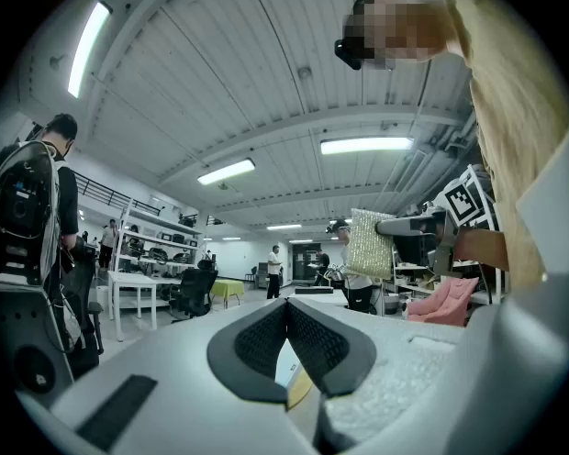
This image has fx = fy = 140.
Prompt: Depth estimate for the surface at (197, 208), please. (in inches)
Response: 155.7

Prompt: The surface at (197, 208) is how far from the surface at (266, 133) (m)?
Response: 3.450

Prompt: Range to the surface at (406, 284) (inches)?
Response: 105.3

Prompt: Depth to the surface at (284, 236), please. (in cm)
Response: 631.3

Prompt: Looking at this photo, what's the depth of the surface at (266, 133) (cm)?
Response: 167.7

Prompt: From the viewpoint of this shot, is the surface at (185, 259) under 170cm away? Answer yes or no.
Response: No

